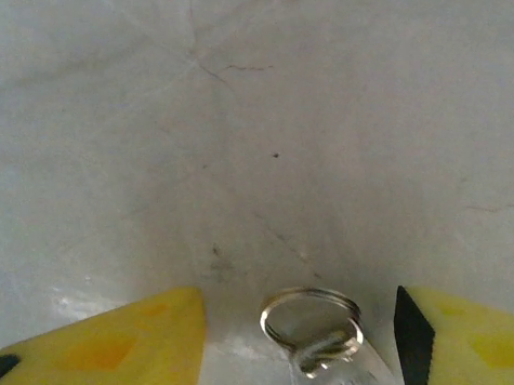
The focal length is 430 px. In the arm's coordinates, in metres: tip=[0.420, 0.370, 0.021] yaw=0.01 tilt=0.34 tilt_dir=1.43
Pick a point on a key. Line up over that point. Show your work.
Key: at (325, 363)
Spot straight below the gripper: (299, 305)
Error right in the image ≈ 0.005 m
Error up in the image ≈ -0.015 m
Image right, in the arm's axes = (cos(yaw), sin(yaw)) = (cos(0.01), sin(0.01)) = (1.000, 0.010)
Image up, in the arm's axes = (-sin(yaw), cos(yaw)) = (-0.010, 1.000)
Move = error right · image right + error up · image up = 0.005 · (1.000, 0.010) + (-0.015) · (-0.010, 1.000) = (0.005, -0.015) m
Target = tip + move = (0.420, 0.370) + (0.005, -0.015) = (0.425, 0.355) m
Distance to move = √(0.005² + (-0.015)²) = 0.016 m
Already lined up (within 0.02 m)? 0.016 < 0.02, so yes
